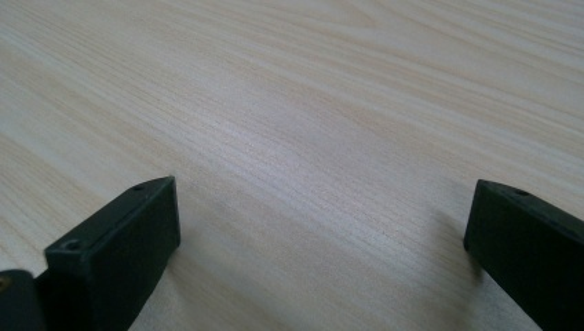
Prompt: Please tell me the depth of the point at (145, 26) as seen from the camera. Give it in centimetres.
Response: ~14.6 centimetres

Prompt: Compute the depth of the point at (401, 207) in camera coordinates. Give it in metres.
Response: ~0.105 metres

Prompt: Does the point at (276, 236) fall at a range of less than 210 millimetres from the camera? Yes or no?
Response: Yes

